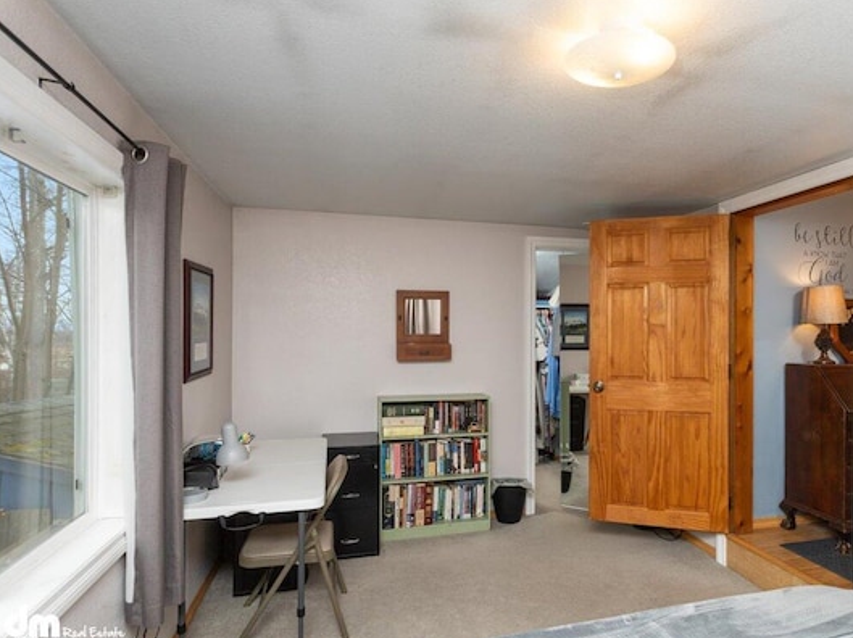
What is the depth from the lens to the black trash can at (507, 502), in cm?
398.2
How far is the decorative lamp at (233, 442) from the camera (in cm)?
224.8
